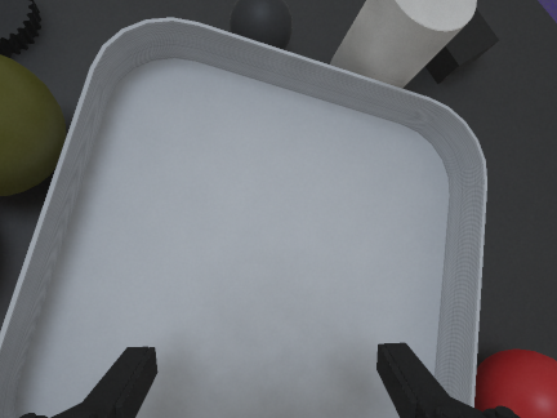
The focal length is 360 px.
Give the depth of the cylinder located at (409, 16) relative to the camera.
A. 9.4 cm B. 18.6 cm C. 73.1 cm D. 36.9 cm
B. 18.6 cm
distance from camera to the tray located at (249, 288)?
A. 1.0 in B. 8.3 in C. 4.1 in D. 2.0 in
B. 8.3 in
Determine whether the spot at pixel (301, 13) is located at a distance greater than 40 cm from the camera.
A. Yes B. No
B. No
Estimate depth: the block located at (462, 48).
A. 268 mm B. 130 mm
A. 268 mm
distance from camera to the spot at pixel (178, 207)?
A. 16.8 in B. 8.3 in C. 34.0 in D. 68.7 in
B. 8.3 in
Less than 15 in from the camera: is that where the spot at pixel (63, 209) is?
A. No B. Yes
B. Yes
